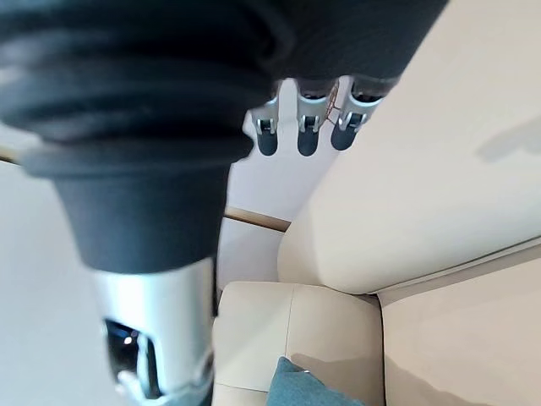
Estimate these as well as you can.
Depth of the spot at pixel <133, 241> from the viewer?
The range from the camera to the spot at pixel <133, 241> is 6.0 centimeters.
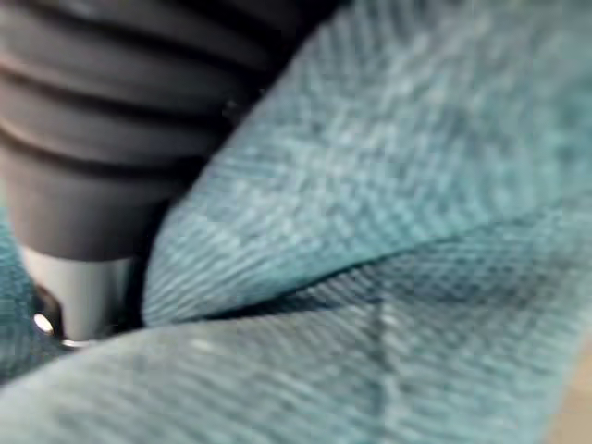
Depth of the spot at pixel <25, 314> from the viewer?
The range from the camera to the spot at pixel <25, 314> is 8.7 centimeters.
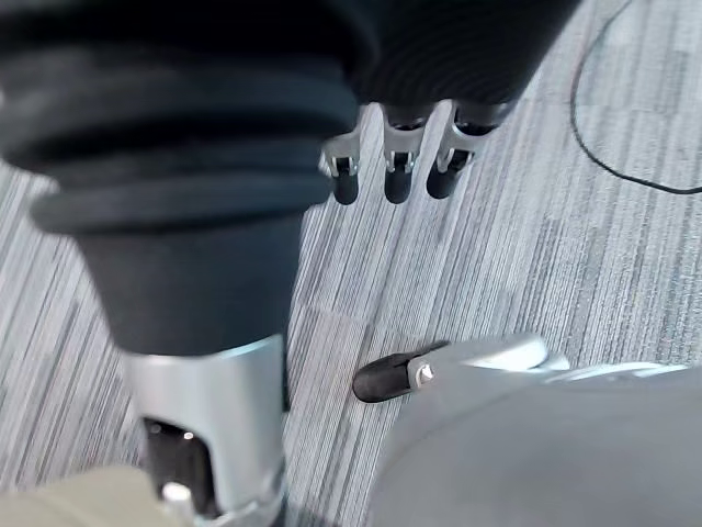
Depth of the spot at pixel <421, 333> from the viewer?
The range from the camera to the spot at pixel <421, 333> is 56.8 centimeters.
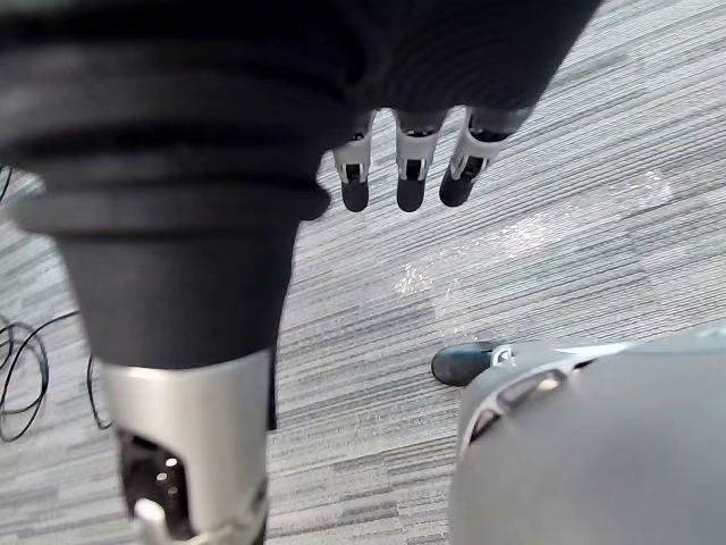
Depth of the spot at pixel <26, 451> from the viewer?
The range from the camera to the spot at pixel <26, 451> is 83.6 centimeters.
